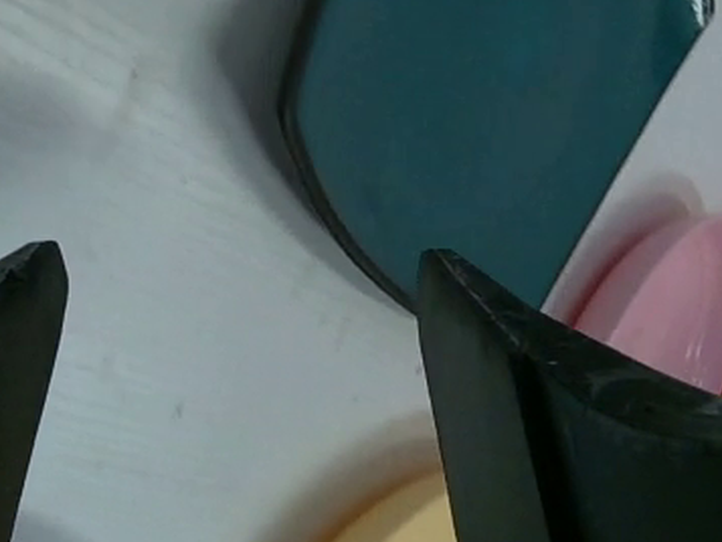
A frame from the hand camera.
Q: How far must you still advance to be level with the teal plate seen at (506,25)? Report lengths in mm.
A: around 113 mm
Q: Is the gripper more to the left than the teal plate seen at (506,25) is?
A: yes
